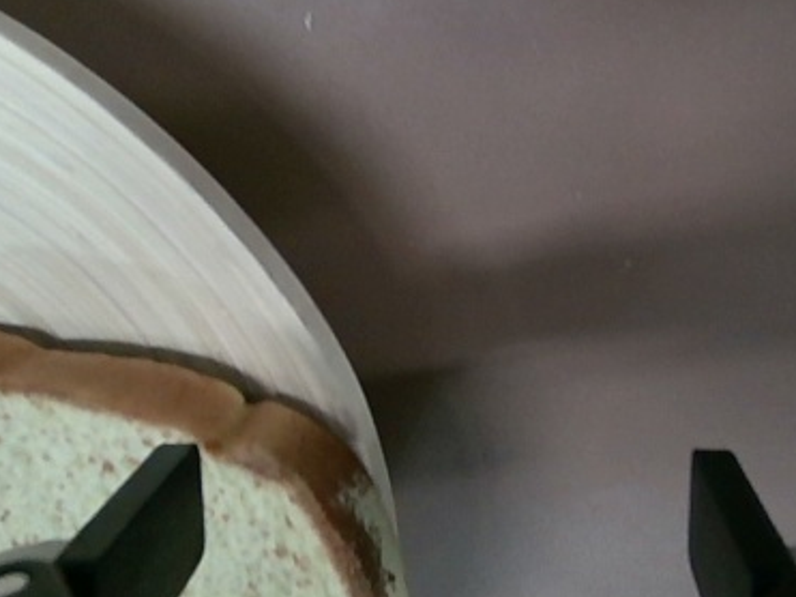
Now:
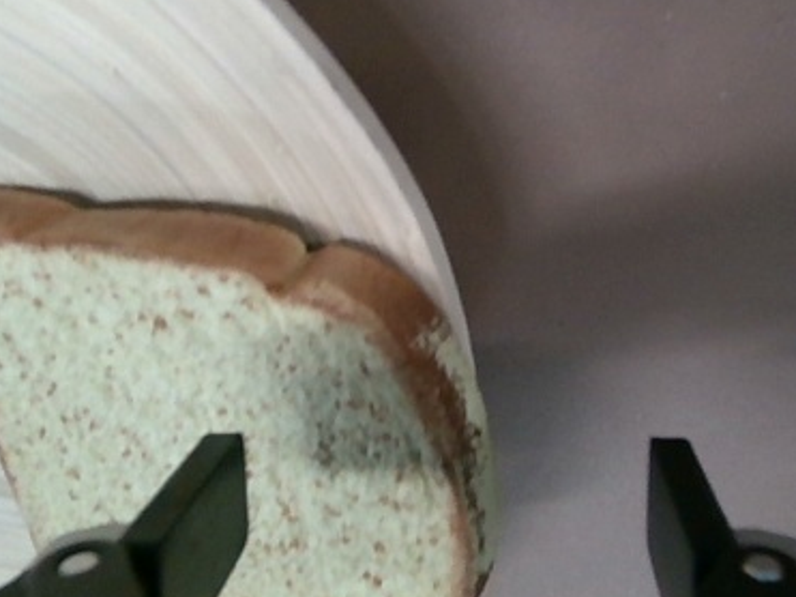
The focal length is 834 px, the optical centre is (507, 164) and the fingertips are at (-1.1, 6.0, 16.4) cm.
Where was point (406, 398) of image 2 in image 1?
[325, 551]
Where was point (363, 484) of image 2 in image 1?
out of view
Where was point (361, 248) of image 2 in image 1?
[293, 404]
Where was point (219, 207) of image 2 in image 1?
[169, 354]
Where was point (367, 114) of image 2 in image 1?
[301, 296]
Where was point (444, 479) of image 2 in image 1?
out of view
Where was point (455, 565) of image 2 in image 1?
out of view
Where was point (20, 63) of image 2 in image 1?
out of view
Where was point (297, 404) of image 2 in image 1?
[229, 548]
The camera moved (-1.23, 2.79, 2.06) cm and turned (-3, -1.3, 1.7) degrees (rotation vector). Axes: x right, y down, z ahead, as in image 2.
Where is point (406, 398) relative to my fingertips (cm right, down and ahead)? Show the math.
Same point in image 1: (325, 551)
Lens distortion: small
Without the rotation = (325, 551) rotated by (3, 1.3, -1.7) degrees = (359, 502)
Shift in y = 502 - 398 = 104 px
Pixels from centre = 502 - 164 = 338 px
Depth = (focal length * move down - pixels from centre * move ahead) / shift = (834 * 2.79 - 338 * 2.06) / 104 = (2326.86 - 696.28) / 104 = 1630.58 / 104 = 15.7 cm
Right of the camera = (x - centre x) * depth / focal length = (406 - 507) * 15.7 / 834 = -1.9 cm
Down from the camera = (y - centre y) * depth / focal length = (398 - 164) * 15.7 / 834 = 4.4 cm
From the fingertips = (right, down, depth) - fingertips = (-1.9, 4.4, 15.7) - (-1.1, 6.0, 16.4) = (-0.8, -1.6, -0.7) cm
Is that point where the fingertips would close? maybe
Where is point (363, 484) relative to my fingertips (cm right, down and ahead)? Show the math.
Same point in image 1: out of view, so can't triangulate
Depth: about 16.3 cm
Right of the camera = (x - centre x) * depth / focal length = (363 - 507) * 16.3 / 834 = -2.8 cm
Down from the camera = (y - centre y) * depth / focal length = (484 - 164) * 16.3 / 834 = 6.3 cm
From the fingertips = (right, down, depth) - fingertips = (-2.8, 6.3, 16.3) - (-1.1, 6.0, 16.4) = (-1.7, 0.3, -0.1) cm
Is that point where the fingertips would close? yes
